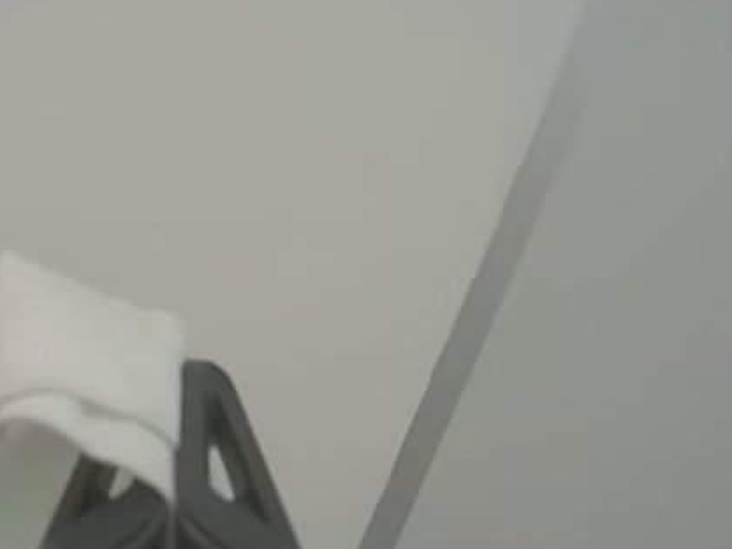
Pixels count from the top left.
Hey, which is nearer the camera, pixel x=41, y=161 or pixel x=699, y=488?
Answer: Pixel x=41, y=161.
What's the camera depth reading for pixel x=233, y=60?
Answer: 38.9 cm.
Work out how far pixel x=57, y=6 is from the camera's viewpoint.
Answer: 36.9 cm.
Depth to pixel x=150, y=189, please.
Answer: 38.3 cm.
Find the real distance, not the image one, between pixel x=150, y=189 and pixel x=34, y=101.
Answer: 6.7 cm.
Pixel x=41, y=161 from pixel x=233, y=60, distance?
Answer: 9.8 cm.
